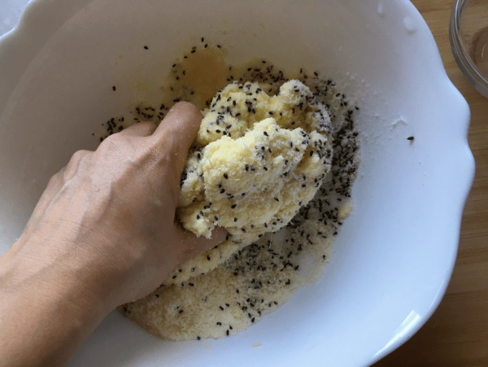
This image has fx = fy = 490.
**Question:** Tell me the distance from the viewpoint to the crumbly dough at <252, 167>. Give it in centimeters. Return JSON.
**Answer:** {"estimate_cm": 26.7}

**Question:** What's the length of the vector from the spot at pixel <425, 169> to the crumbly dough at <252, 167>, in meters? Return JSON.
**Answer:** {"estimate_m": 0.103}

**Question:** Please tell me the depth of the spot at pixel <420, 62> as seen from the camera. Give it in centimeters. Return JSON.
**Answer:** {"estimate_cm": 27.4}

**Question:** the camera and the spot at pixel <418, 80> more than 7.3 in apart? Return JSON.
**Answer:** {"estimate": true}

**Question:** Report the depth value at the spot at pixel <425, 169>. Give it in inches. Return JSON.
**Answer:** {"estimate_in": 11.2}

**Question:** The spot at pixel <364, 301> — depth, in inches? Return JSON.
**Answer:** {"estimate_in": 11.4}

